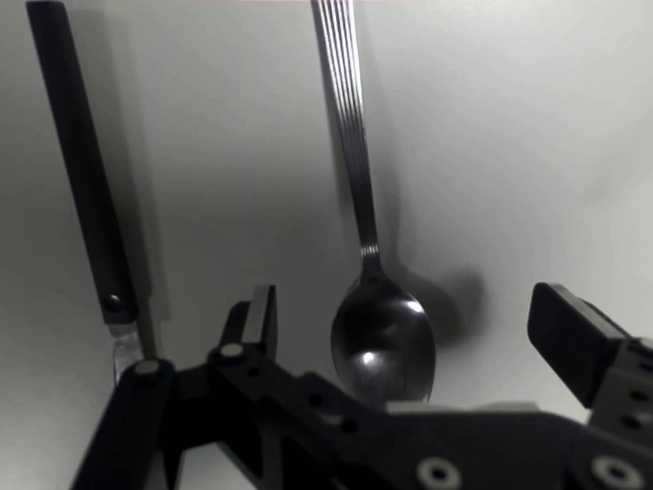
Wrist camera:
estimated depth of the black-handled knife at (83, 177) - 174 mm
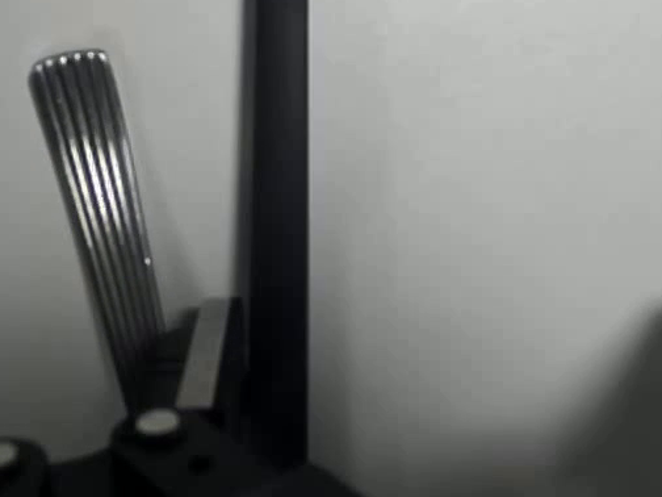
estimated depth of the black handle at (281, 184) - 165 mm
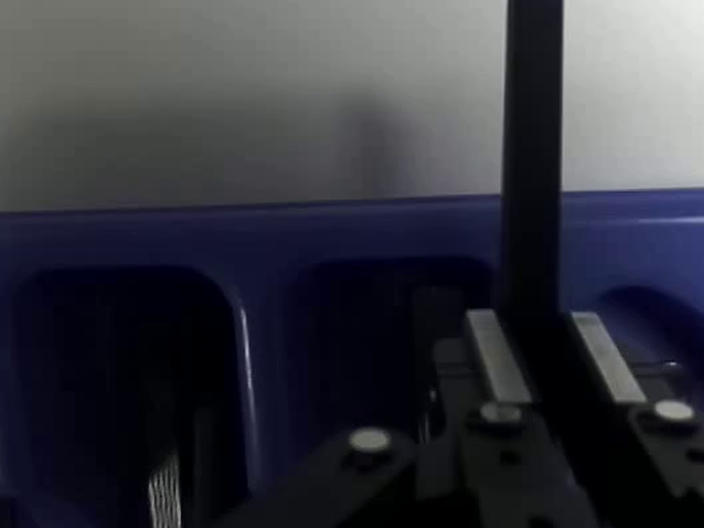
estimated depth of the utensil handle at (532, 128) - 170 mm
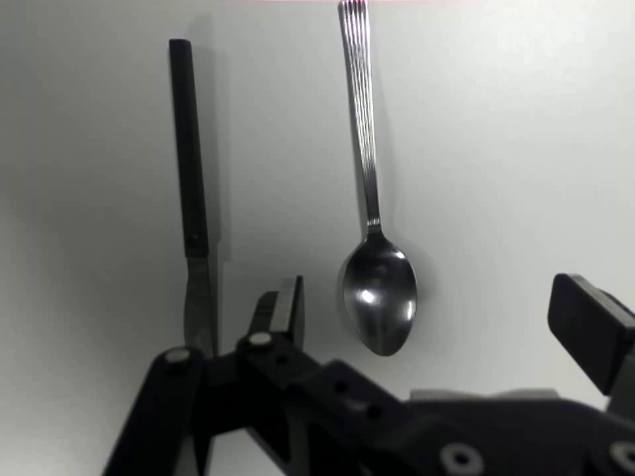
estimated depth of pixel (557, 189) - 249 mm
